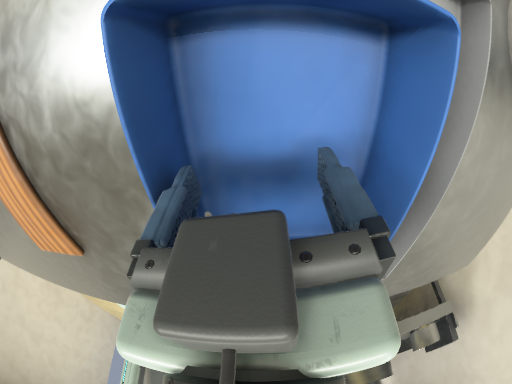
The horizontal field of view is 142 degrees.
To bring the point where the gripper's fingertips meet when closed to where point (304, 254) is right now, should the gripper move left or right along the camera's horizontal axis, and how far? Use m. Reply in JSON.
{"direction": "right", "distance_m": 0.017}

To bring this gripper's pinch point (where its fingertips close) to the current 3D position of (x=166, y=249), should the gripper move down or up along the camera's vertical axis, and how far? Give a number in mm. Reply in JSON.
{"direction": "down", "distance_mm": 40}

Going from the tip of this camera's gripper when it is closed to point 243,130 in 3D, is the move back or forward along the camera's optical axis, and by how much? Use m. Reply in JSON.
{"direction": "forward", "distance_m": 0.032}

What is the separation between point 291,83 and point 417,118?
108 mm

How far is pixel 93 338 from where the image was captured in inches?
141.67

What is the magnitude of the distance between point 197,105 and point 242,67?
0.176ft

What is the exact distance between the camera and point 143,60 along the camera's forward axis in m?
0.103

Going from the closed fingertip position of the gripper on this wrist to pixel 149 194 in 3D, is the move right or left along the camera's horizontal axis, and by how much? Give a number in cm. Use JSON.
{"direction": "left", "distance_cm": 7.2}

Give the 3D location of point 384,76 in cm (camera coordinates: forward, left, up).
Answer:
(14.4, -11.8, 10.6)

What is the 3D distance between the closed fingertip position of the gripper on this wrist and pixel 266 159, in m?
0.056

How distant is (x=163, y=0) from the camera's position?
0.075m

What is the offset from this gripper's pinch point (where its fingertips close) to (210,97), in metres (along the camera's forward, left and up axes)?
(0.011, 0.041, 0.068)

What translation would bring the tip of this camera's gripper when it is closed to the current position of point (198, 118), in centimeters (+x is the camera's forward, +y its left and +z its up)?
(2.4, 5.4, 5.3)

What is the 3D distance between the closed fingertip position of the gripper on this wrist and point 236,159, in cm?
5.9

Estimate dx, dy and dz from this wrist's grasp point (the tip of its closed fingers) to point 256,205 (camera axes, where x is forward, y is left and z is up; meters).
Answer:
(0.093, -0.001, -0.032)

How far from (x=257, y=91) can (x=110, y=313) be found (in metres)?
7.511

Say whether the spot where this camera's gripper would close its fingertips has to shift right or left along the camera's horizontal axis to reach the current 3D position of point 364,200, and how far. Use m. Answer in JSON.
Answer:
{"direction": "right", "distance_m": 0.055}

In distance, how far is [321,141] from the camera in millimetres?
195

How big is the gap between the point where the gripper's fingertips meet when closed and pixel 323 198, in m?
0.055

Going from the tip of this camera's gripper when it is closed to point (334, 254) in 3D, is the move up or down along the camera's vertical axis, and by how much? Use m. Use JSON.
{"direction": "down", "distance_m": 0.038}
